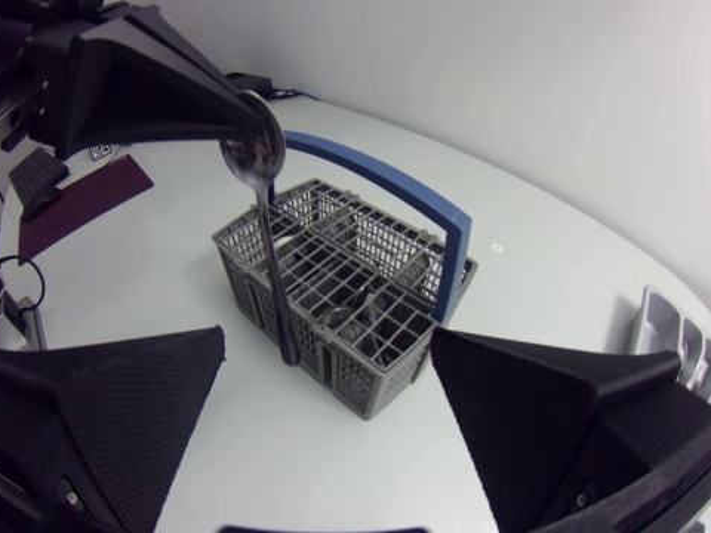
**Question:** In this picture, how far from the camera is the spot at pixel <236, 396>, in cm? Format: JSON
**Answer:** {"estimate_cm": 31.8}

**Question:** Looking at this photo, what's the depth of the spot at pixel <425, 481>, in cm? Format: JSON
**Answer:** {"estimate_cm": 26.5}

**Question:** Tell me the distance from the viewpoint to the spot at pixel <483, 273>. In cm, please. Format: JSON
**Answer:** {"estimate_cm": 45.9}

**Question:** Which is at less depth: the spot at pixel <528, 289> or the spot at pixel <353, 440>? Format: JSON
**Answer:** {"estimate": "spot at pixel <353, 440>"}

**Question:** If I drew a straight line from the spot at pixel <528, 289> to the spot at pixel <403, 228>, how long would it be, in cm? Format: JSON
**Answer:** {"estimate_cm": 23.9}

